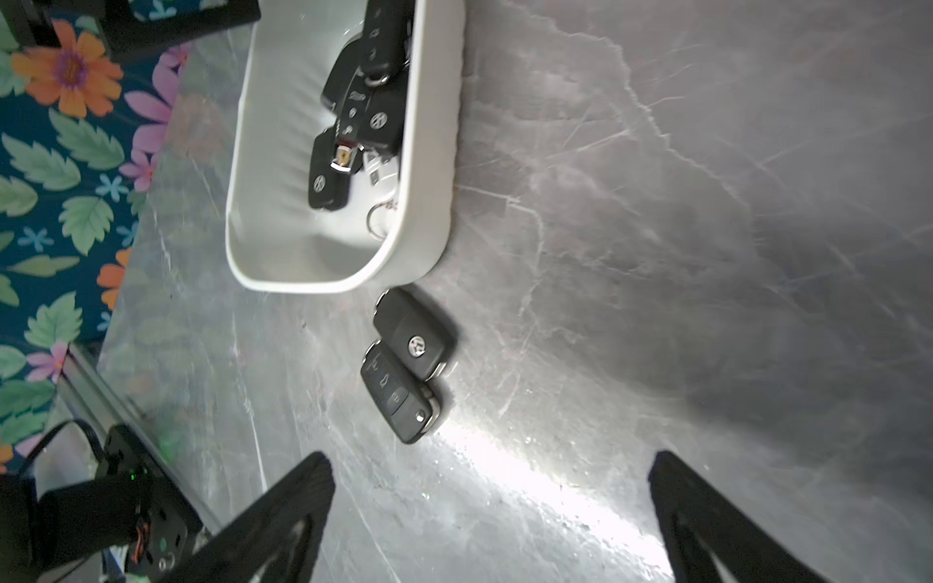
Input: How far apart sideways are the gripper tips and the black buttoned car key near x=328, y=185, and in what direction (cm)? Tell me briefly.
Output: From here, 12.3cm left.
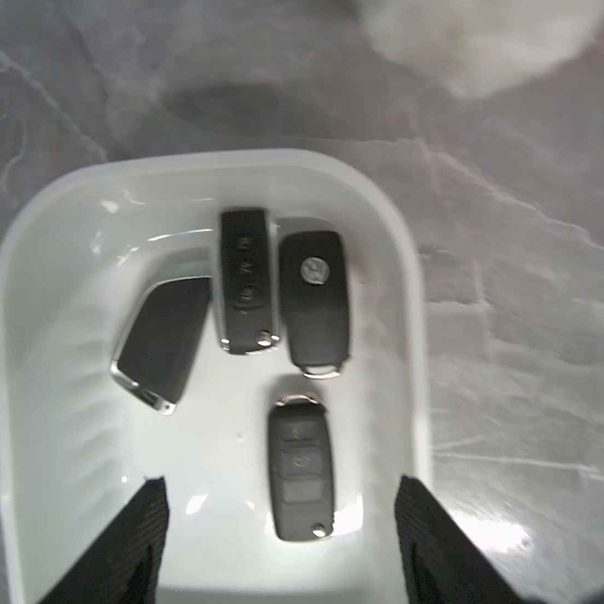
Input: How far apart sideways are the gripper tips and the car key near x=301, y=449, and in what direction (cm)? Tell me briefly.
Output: From here, 0.6cm right.
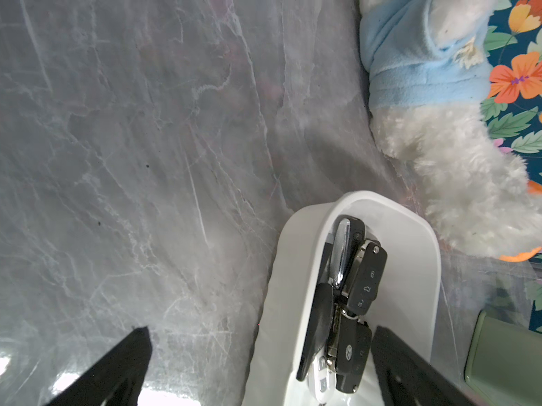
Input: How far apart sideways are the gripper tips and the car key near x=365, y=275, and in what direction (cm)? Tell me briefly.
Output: From here, 9.1cm right.
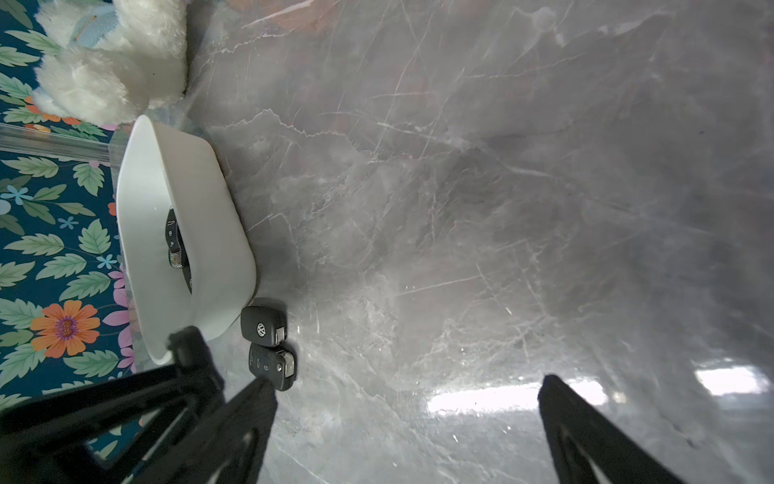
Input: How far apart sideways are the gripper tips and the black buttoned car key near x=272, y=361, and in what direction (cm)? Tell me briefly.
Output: From here, 12.0cm left.
